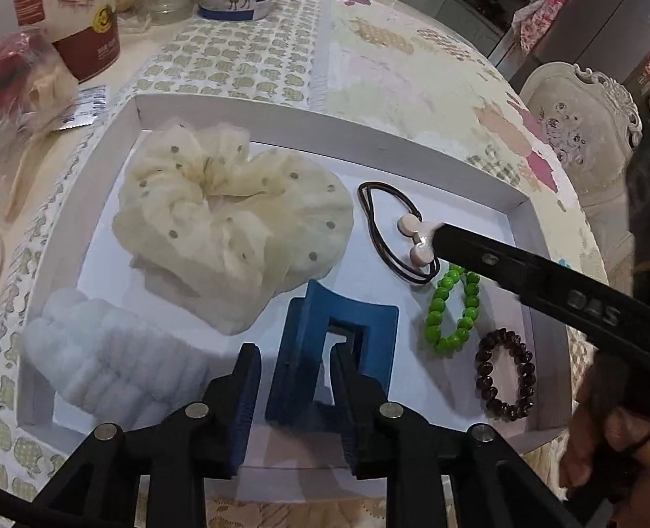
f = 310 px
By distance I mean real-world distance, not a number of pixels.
The direct distance between pixel 305,15 and pixel 85,105 works out to 33.2 centimetres.
The image puts pixel 305,15 at a depth of 34.0 centimetres.
The estimated depth of pixel 267,313 from the camera is 15.4 centimetres.
The real-world distance between pixel 267,313 and pixel 193,119 is approximately 13.9 centimetres.
